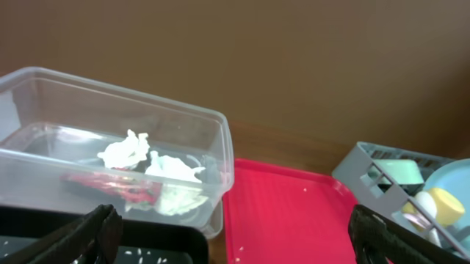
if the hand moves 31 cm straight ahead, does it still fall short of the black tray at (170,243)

no

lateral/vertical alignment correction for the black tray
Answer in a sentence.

Jog 8.1 cm to the left and 18.3 cm down.

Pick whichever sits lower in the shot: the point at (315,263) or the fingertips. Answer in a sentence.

The point at (315,263) is lower in the shot.

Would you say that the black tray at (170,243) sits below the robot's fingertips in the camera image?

Yes.

